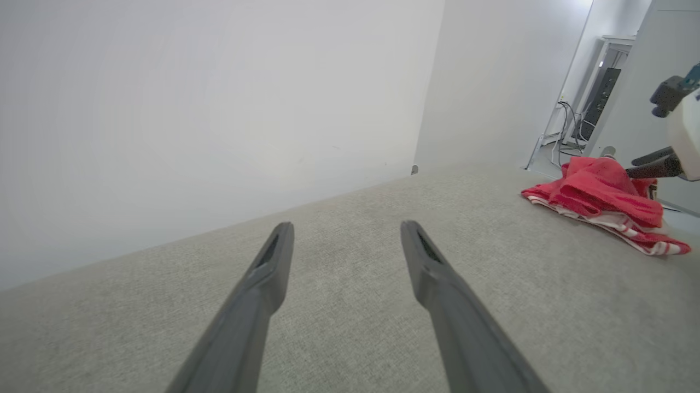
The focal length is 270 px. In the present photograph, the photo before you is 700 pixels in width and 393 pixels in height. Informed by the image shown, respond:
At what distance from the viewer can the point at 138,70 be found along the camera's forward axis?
1.007ft

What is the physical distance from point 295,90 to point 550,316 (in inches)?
16.72

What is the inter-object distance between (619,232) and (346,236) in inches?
13.34

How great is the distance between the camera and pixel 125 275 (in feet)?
0.751

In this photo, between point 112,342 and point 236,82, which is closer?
point 112,342

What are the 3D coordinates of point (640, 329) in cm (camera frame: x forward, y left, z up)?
(20.1, -23.9, -11.9)

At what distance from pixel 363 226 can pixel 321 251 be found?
0.061 m

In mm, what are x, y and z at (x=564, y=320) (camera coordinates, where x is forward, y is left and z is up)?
(202, -170, -107)

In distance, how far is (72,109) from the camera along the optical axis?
284 millimetres

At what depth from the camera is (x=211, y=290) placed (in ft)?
0.704

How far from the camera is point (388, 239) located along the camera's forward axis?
0.919 feet

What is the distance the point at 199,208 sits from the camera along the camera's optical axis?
16.32 inches

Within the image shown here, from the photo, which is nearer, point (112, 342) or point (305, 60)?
point (112, 342)

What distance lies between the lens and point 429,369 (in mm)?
165

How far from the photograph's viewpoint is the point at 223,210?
438 mm

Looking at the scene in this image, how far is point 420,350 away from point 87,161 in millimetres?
413

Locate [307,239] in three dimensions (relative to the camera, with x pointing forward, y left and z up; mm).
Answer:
(278, 43, -55)

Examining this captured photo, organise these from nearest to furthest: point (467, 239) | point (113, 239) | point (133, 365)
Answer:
point (133, 365) < point (467, 239) < point (113, 239)

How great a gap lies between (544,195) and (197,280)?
447mm

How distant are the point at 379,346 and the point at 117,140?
1.235 ft

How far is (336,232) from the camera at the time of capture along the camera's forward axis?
0.288 meters

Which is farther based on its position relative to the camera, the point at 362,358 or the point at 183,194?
the point at 183,194

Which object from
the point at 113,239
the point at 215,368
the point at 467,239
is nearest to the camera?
the point at 215,368
